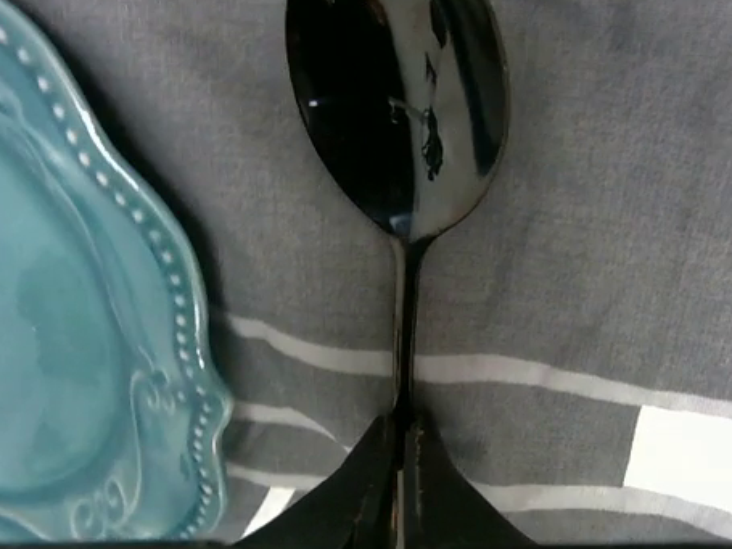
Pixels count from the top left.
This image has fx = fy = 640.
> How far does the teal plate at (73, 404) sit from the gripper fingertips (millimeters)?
98 mm.
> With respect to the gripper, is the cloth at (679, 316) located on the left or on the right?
Right.
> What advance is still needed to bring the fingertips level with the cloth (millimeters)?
6 mm.
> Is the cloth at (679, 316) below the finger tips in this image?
No.
